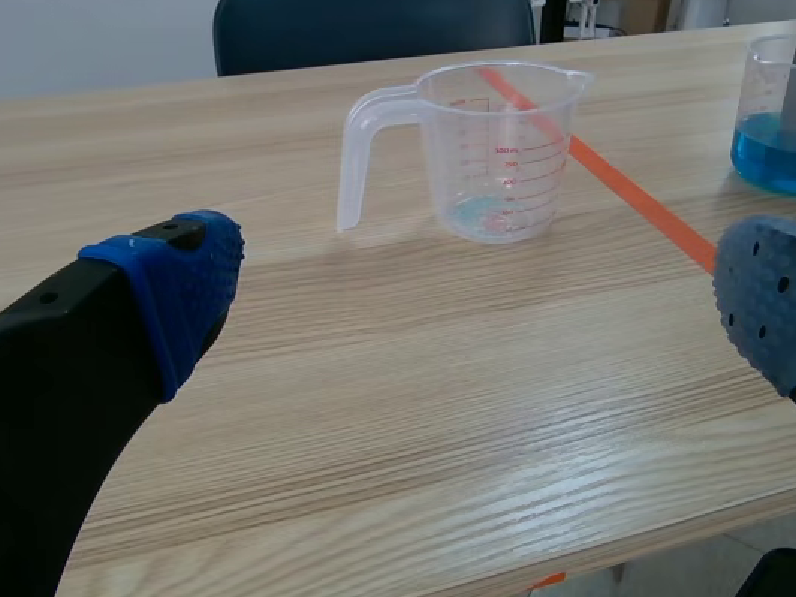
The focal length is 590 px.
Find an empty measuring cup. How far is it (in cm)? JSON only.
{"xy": [485, 148], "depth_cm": 29.9}
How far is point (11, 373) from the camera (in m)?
0.063
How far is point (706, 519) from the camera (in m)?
0.199
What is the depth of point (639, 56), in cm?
67.3
